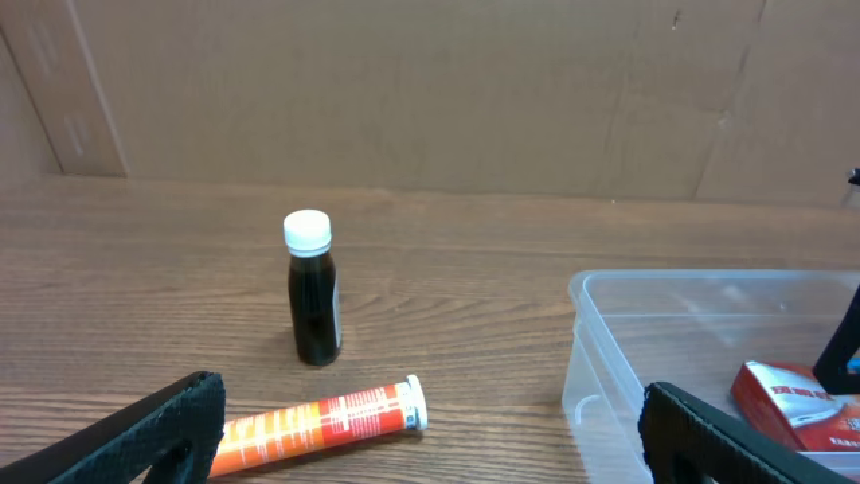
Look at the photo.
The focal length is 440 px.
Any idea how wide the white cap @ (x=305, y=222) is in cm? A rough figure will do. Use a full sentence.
The physical width of the white cap @ (x=305, y=222) comes out to 3 cm.
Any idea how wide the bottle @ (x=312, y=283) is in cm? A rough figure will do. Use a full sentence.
The physical width of the bottle @ (x=312, y=283) comes out to 3 cm.
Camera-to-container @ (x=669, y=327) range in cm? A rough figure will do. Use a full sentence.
The scene depth at the container @ (x=669, y=327) is 28 cm.
